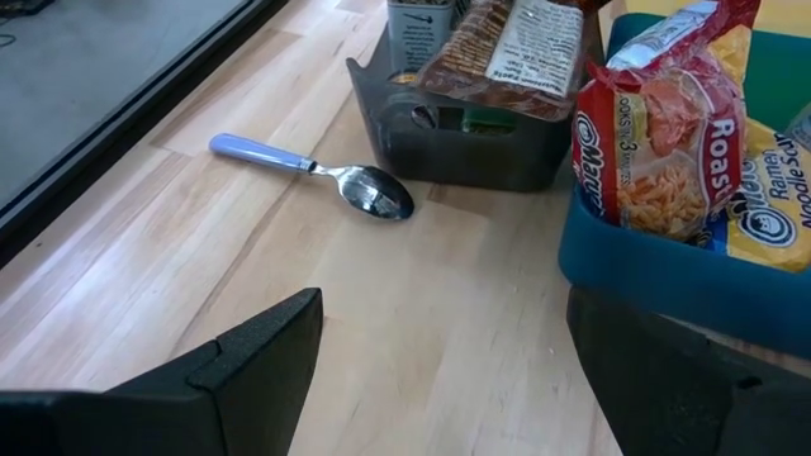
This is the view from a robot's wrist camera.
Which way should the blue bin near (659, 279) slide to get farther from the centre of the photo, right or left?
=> right
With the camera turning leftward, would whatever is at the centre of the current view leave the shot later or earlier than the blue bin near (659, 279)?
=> later
